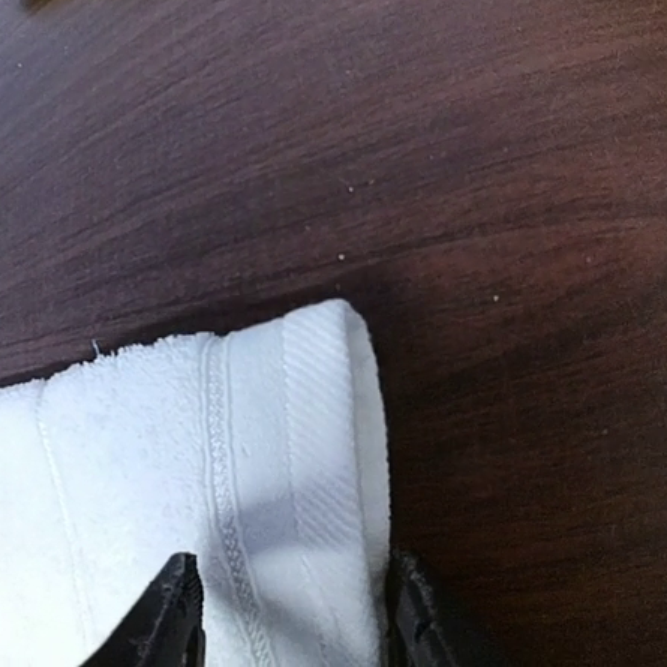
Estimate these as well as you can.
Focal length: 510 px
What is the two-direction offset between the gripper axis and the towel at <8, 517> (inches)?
3.9 in left, 1.6 in down.
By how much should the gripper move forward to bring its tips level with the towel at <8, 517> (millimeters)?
42 mm.
